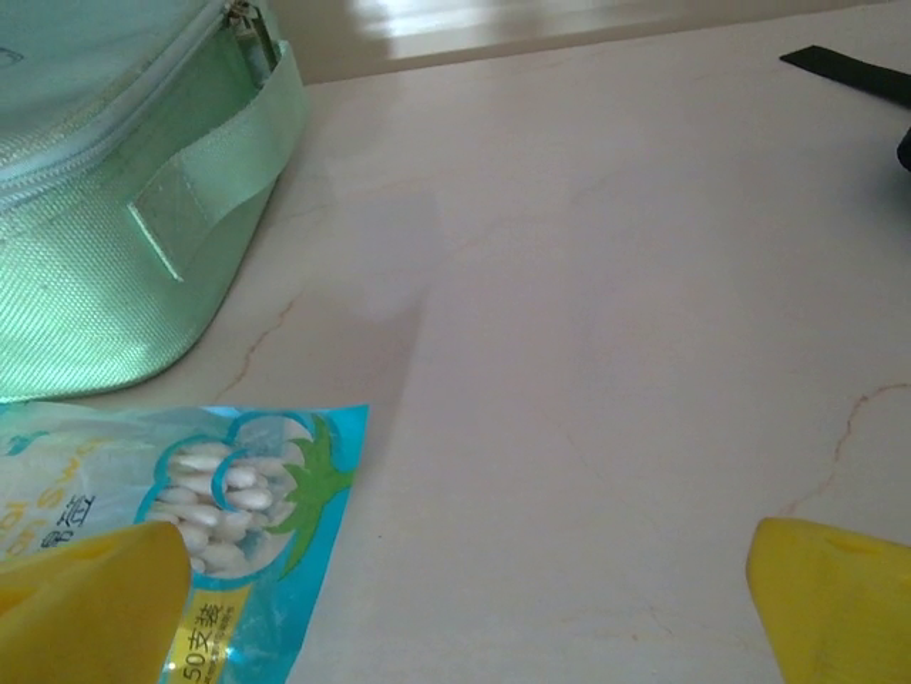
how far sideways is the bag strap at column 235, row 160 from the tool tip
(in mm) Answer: Left by 97 mm.
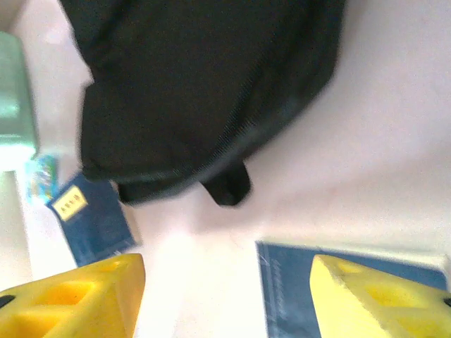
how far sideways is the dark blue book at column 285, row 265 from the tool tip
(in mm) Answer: Right by 48 mm.
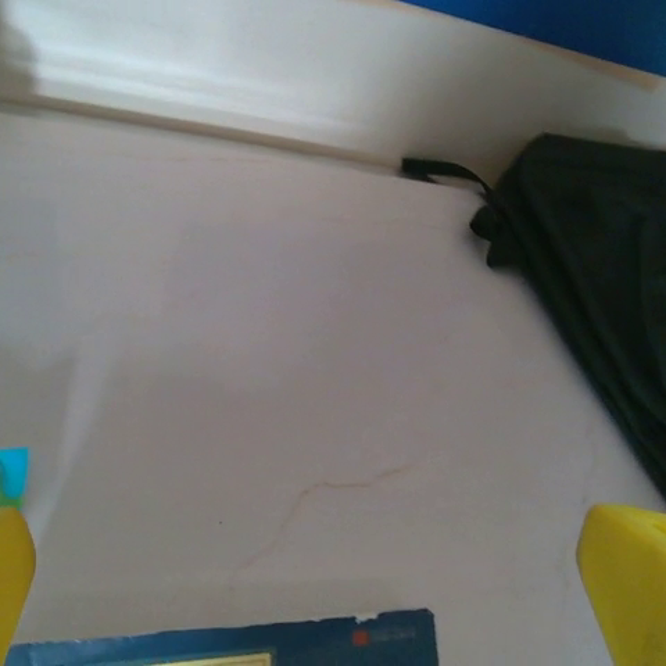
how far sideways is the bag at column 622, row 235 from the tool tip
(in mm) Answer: Right by 250 mm.
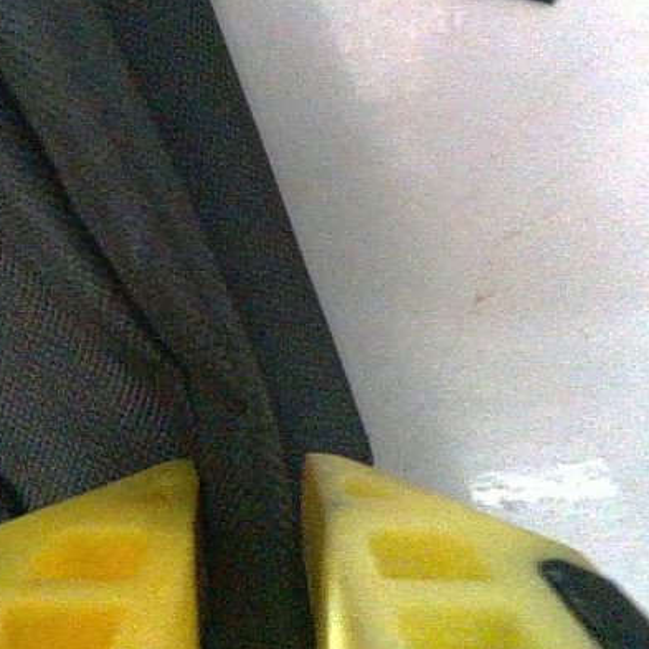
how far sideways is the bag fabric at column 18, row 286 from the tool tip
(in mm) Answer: Left by 36 mm.
